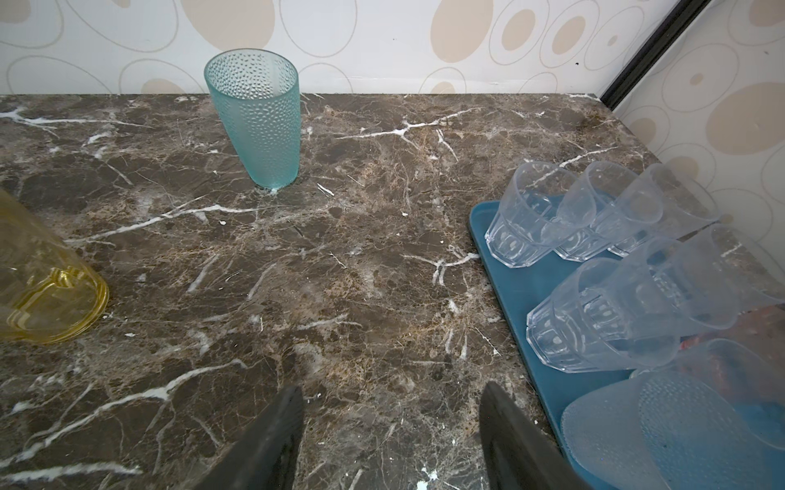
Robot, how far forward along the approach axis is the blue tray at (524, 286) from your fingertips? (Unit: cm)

about 20.3 cm

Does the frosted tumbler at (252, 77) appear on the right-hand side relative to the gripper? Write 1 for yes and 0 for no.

0

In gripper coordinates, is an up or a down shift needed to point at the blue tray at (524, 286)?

down

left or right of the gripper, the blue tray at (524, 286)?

right

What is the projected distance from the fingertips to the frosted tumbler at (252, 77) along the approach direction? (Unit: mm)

about 260 mm

